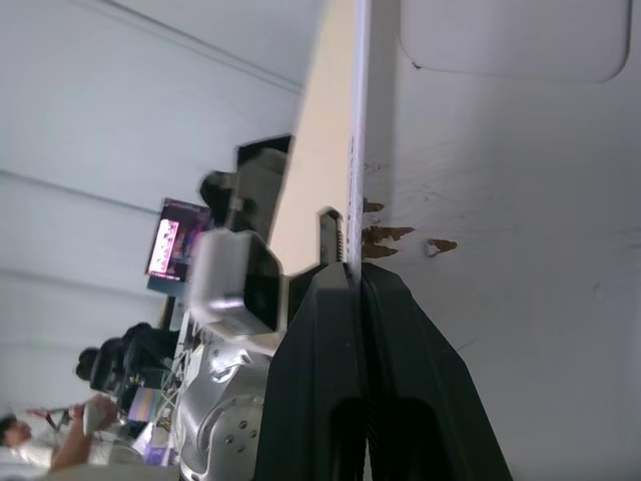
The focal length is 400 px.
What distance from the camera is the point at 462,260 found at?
0.113 metres

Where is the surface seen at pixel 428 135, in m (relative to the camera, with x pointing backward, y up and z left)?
(-0.112, 0.030, -0.032)

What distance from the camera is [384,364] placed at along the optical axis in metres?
0.064

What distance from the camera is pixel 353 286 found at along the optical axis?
0.083m

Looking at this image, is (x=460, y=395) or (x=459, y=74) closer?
(x=460, y=395)

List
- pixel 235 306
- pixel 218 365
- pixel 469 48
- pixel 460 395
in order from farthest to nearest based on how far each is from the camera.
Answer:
pixel 218 365 > pixel 235 306 > pixel 469 48 > pixel 460 395

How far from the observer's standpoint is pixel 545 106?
0.402 feet

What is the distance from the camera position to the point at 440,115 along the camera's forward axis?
114 millimetres

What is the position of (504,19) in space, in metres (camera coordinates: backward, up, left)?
(-0.124, 0.070, -0.060)

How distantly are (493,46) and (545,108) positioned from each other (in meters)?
0.025

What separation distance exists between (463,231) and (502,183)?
1.9 centimetres

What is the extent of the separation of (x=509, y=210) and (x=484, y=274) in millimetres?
21

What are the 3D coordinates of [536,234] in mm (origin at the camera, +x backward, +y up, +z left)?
(-117, 1, -66)

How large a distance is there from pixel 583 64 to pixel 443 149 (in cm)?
6.1

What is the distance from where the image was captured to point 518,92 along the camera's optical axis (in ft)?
0.399

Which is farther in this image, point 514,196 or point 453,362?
point 514,196

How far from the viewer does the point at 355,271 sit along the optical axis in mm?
87

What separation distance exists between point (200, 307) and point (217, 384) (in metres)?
0.086

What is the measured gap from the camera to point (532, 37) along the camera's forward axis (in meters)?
0.125

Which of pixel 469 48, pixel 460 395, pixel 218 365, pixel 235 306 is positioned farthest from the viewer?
pixel 218 365

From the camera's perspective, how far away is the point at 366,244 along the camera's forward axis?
10.6 cm

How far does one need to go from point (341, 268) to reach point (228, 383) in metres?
0.170

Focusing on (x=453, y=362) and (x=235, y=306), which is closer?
(x=453, y=362)
